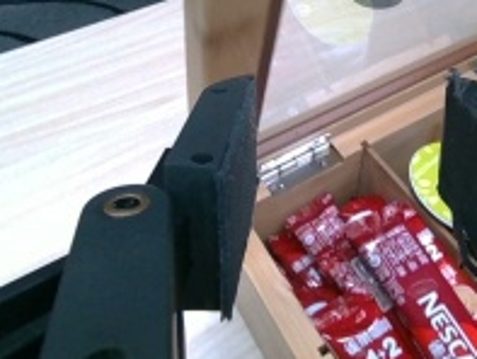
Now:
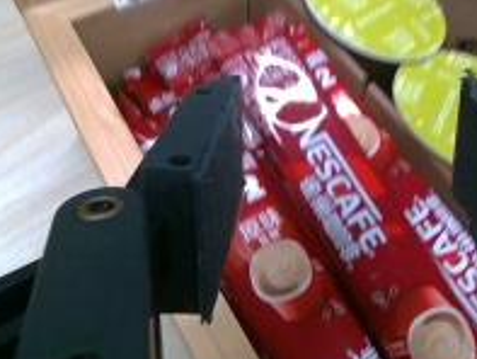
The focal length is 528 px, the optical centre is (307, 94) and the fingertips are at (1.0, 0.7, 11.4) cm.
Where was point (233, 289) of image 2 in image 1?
out of view
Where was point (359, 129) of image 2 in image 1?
[464, 296]
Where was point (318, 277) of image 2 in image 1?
out of view
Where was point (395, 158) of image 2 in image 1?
out of view
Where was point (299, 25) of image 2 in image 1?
[408, 206]
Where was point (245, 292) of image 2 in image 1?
out of view
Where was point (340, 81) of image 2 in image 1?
[445, 254]
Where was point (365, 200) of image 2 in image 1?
out of view
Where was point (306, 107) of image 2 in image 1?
[426, 282]
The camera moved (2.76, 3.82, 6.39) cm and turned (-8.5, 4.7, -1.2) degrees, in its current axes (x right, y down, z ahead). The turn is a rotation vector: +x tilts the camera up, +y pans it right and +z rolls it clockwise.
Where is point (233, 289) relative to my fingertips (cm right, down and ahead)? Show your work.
Same point in image 1: out of view, so can't triangulate
Depth by eye ≈ 12.6 cm
Right of the camera = (x − centre x) × depth / focal length = (233 − 307) × 12.6 / 528 = -1.8 cm
Down from the camera = (y − centre y) × depth / focal length = (289 − 94) × 12.6 / 528 = 4.7 cm
From the fingertips = (right, down, depth) − fingertips = (-1.8, 4.7, 12.6) − (1.0, 0.7, 11.4) = (-2.8, 4.0, 1.2) cm
If I closed now, would that point be between the fingertips? no
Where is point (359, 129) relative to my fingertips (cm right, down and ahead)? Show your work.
Same point in image 1: (464, 296)
Lens distortion: small
Without the rotation = (464, 296) rotated by (8.5, -4.7, 1.2) degrees = (409, 210)
Shift in y = 210 − 129 = 81 px
Pixels from centre = 210 − 94 = 116 px
Depth = (focal length × move down − pixels from centre × move ahead) / shift = (528 × 3.82 − 116 × 6.39) / 81 = (2016.96 − 741.24) / 81 = 1275.72 / 81 = 15.7 cm
Right of the camera = (x − centre x) × depth / focal length = (359 − 307) × 15.7 / 528 = 1.5 cm
Down from the camera = (y − centre y) × depth / focal length = (129 − 94) × 15.7 / 528 = 1.0 cm
From the fingertips = (right, down, depth) − fingertips = (1.5, 1.0, 15.7) − (1.0, 0.7, 11.4) = (0.5, 0.3, 4.3) cm
If I closed now, would that point be between the fingertips? no
